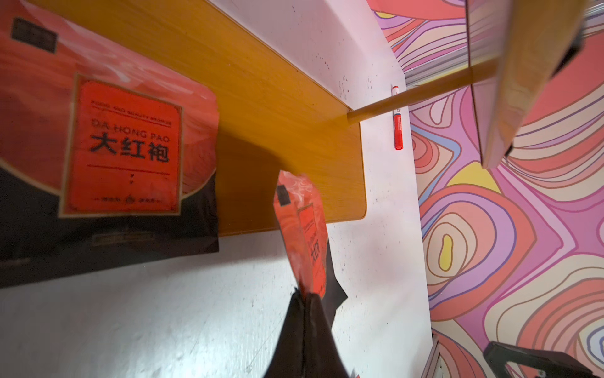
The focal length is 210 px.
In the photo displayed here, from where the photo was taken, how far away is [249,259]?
144 millimetres

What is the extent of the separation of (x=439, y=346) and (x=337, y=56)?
72.4cm

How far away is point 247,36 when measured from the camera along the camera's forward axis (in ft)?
0.50

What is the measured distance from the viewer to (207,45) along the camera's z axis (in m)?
0.13

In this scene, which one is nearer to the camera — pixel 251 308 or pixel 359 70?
pixel 251 308

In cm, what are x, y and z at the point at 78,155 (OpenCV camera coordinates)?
(-8.2, -1.0, 7.6)

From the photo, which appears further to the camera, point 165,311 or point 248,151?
point 248,151

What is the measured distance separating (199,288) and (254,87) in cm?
12.7

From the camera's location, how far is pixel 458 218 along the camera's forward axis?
1.898 ft

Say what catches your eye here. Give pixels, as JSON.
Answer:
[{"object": "orange tea bag", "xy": [304, 235]}]

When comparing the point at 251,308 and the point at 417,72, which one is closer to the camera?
the point at 251,308

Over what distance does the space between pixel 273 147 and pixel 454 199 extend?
2.038ft

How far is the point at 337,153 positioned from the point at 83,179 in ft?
0.66

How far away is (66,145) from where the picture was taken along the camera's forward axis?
0.245 feet

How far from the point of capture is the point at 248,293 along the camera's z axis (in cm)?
14.0

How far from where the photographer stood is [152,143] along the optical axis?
0.09 m

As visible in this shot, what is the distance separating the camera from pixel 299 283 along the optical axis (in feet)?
0.30

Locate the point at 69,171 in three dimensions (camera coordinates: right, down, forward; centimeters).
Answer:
(-8.2, -0.5, 7.4)
